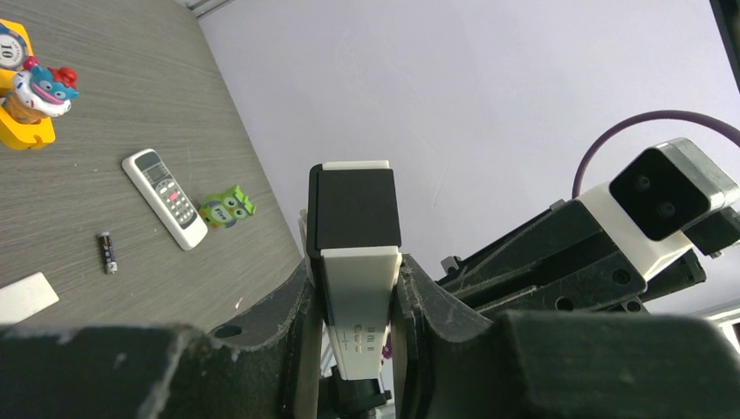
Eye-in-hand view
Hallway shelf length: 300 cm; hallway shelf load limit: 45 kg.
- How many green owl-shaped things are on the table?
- Just one
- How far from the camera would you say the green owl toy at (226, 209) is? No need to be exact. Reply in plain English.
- The distance from the camera to the green owl toy at (226, 209) is 548 mm.
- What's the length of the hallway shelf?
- The hallway shelf is 300 cm long.
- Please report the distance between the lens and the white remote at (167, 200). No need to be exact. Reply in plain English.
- Looking through the camera, the white remote at (167, 200) is about 471 mm away.
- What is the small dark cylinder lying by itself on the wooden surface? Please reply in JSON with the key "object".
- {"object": "battery"}
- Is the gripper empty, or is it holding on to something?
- The gripper is holding something between its fingers.
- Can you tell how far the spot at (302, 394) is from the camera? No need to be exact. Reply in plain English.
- The spot at (302, 394) sits 77 mm from the camera.
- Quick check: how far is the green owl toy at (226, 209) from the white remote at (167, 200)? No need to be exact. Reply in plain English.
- The estimated distance from the white remote at (167, 200) to the green owl toy at (226, 209) is 90 mm.
